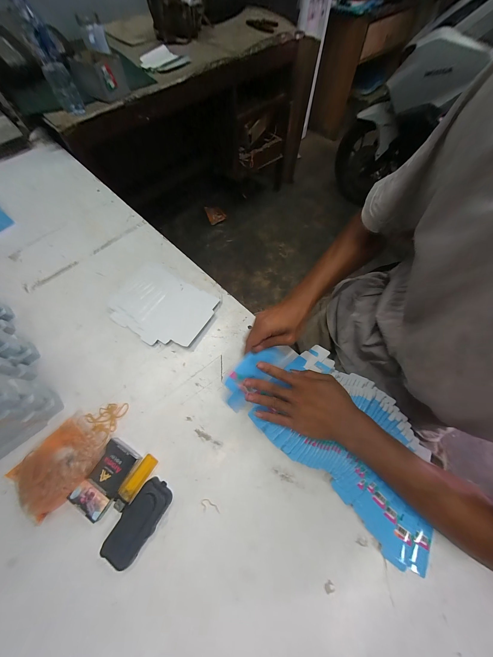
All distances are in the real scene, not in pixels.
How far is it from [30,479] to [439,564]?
0.61m

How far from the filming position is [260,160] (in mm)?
1299

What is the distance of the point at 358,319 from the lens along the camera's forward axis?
1.412 ft

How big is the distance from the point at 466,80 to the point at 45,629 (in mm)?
1608

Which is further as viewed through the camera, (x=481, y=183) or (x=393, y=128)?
(x=393, y=128)

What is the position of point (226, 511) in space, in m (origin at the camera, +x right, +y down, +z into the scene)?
(-0.031, 0.284, 0.341)

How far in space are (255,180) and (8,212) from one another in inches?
48.45

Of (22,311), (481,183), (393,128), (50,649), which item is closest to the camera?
(481,183)

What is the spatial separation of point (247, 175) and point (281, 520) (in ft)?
5.15

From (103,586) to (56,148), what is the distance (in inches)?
43.80

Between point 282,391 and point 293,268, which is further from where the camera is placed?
point 293,268

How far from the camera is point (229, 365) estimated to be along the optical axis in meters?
0.44

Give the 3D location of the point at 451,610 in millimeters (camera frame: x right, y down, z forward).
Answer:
(272, 375, 291)

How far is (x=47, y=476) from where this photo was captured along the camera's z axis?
33.3cm

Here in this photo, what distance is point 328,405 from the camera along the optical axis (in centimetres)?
32.7

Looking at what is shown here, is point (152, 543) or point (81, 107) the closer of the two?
point (152, 543)

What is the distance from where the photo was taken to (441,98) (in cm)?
76.4

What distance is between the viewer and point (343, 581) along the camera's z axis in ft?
1.01

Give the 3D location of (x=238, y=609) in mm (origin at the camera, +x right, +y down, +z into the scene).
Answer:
(-11, 381, 297)

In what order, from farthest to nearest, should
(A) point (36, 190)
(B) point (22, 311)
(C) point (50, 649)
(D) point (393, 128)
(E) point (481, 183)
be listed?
(D) point (393, 128) > (A) point (36, 190) > (B) point (22, 311) > (C) point (50, 649) > (E) point (481, 183)

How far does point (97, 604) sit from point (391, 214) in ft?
2.18

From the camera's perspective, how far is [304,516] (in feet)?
1.11

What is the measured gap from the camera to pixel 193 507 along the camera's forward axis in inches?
13.52
